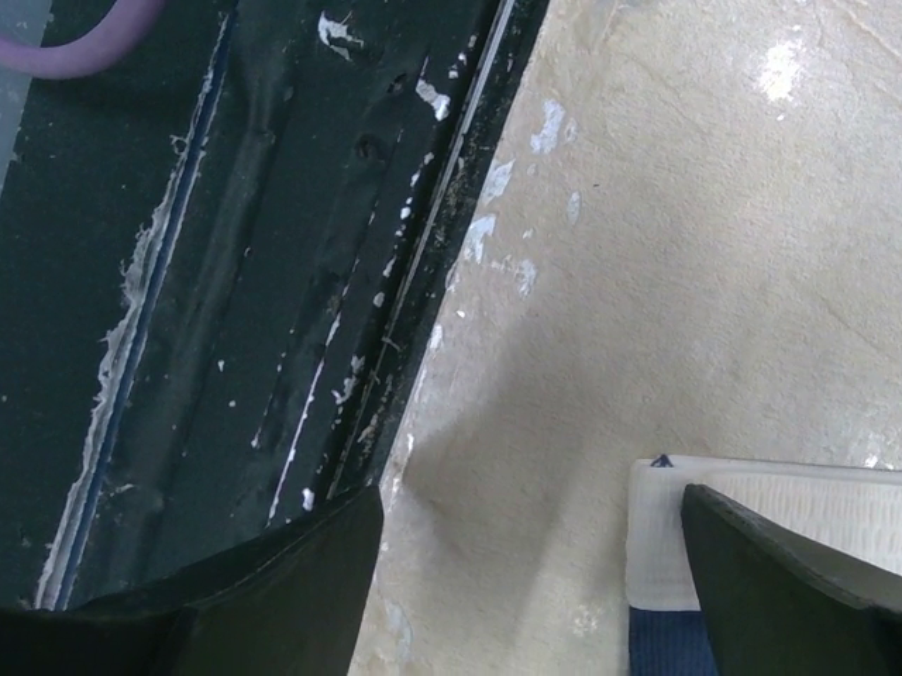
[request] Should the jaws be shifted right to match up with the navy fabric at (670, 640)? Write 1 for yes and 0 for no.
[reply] 1
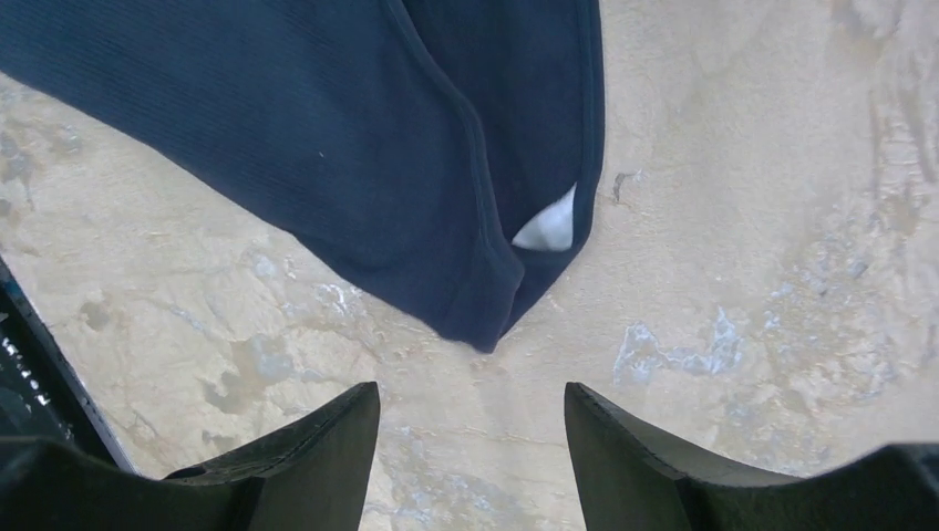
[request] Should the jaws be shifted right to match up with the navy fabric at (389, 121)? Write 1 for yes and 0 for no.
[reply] 0
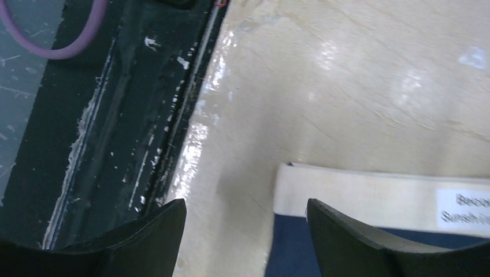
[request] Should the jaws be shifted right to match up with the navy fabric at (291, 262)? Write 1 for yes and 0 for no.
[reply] 1
